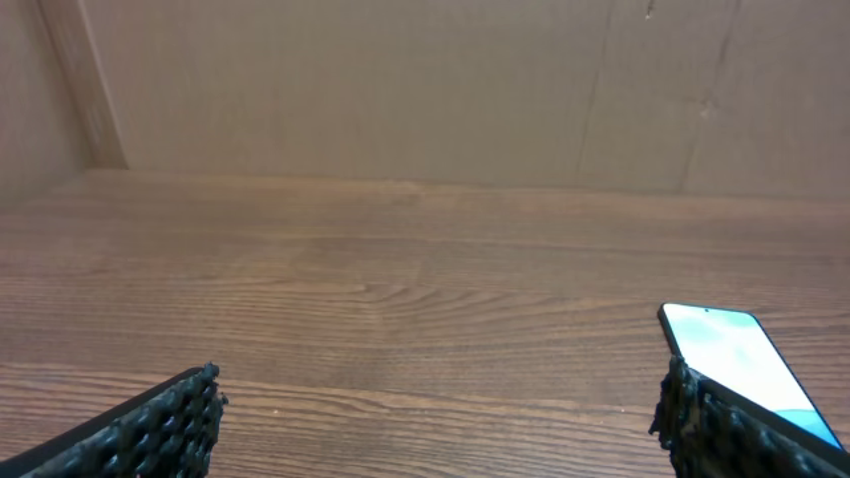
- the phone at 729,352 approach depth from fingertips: 18.5 cm
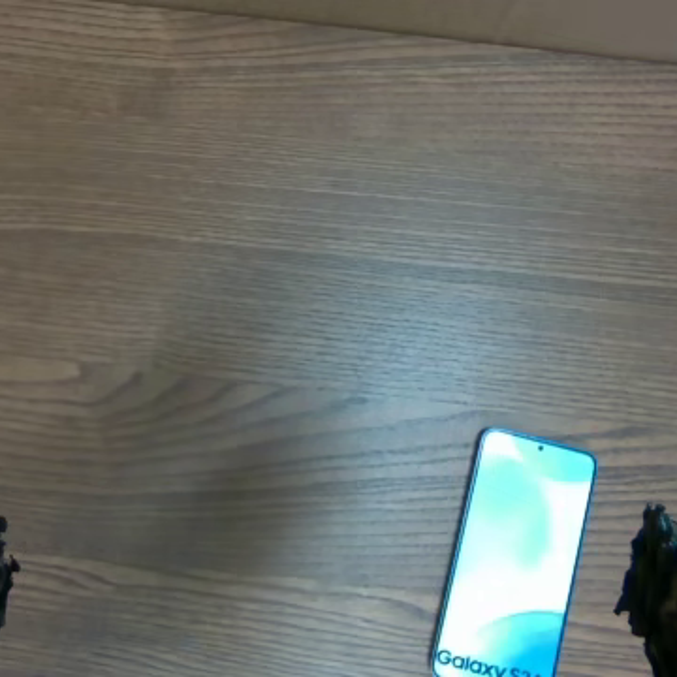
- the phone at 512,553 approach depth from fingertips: 21.1 cm
